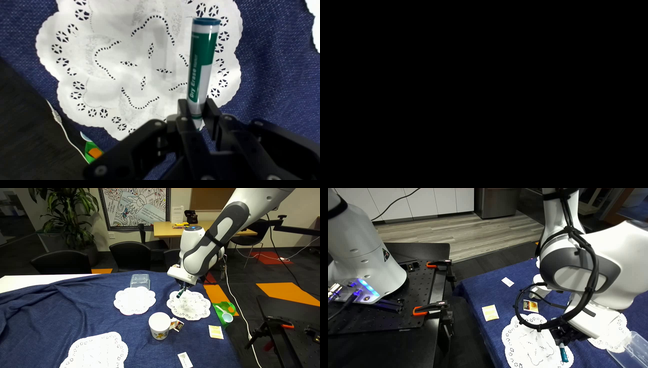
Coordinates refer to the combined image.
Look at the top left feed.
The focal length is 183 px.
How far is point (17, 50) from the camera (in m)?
0.211
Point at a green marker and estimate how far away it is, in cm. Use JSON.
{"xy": [203, 65], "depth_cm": 13.4}
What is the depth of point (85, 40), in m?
0.213
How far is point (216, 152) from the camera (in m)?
0.097
